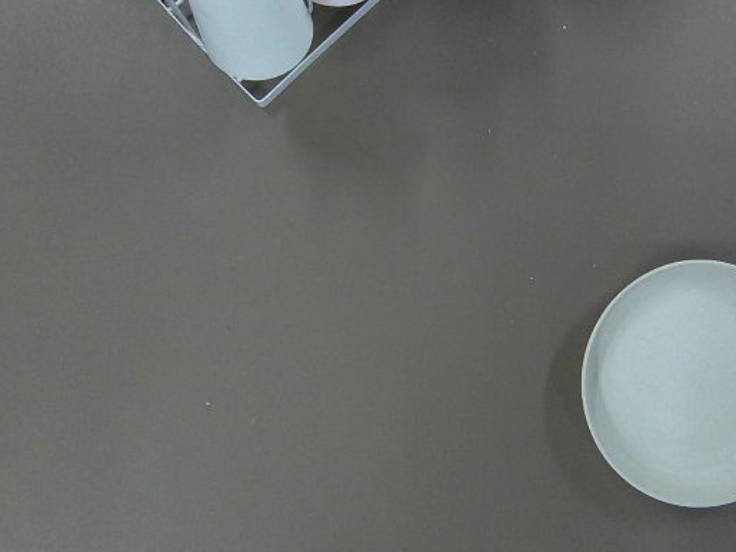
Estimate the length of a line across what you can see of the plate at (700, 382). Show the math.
Actual size ≈ 20.2 cm
Edges: (700, 260), (700, 508)
Size in the image = 508 - 260 = 248 px
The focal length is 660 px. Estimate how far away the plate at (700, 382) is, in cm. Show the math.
Distance = focal length * actual size / size in the image = 660 * 20.2 / 248 = 53.8 cm
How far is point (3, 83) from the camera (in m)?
0.517
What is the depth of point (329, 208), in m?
0.538
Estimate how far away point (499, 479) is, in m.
0.542
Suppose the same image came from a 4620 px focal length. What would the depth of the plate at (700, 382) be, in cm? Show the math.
Distance = focal length * actual size / size in the image = 4620 * 20.2 / 248 = 376.3 cm
